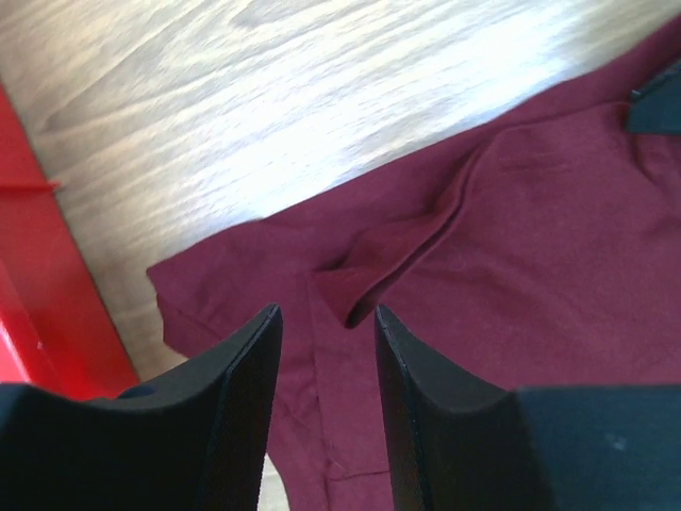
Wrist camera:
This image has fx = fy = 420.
Prompt: How far forward until the jaws are level with the maroon cloth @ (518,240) (cm)?
Response: about 5.5 cm

Prompt: gripper has to go left to reach the maroon cloth? Yes or no?
Response: no

